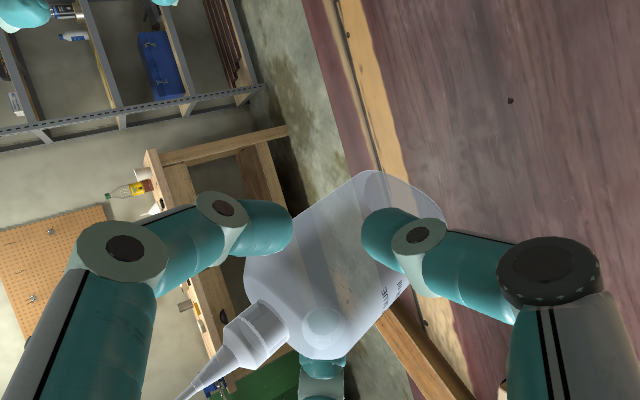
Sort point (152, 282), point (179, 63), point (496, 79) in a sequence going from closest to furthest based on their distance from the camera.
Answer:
point (152, 282), point (496, 79), point (179, 63)

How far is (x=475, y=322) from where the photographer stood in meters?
0.453

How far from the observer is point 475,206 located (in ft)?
1.312

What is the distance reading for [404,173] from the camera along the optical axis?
48.2 centimetres

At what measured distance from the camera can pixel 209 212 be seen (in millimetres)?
101

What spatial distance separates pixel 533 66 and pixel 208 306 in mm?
2150

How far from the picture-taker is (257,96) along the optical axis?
274.7 centimetres

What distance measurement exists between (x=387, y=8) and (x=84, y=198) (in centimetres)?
257.7

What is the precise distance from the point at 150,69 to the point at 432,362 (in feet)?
7.793

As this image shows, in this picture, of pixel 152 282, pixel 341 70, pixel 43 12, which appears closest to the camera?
pixel 152 282

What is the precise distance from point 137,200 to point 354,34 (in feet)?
8.086

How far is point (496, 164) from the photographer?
1.190 feet

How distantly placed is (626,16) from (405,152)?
249mm

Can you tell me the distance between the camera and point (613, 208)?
0.287 meters

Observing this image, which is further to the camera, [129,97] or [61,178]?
[129,97]

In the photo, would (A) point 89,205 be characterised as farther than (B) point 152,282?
Yes

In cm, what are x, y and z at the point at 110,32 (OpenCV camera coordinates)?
(-142.9, -114.3, 252.2)

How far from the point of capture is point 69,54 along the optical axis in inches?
94.85

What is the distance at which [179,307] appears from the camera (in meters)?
2.492

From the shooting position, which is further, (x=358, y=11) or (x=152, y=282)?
(x=358, y=11)

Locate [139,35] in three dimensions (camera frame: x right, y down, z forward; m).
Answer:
(-1.105, -1.007, 2.263)

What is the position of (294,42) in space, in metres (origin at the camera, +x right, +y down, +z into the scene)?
(-0.143, -0.881, 2.068)

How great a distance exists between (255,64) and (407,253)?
273.0 centimetres
